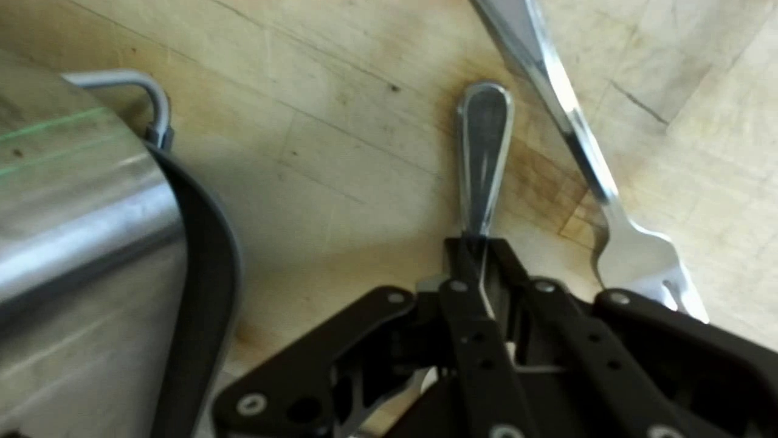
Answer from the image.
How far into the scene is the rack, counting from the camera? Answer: 0.102 m
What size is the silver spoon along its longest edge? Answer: 0.054 m
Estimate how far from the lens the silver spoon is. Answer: 0.155 m
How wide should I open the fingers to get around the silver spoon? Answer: 0.016 m
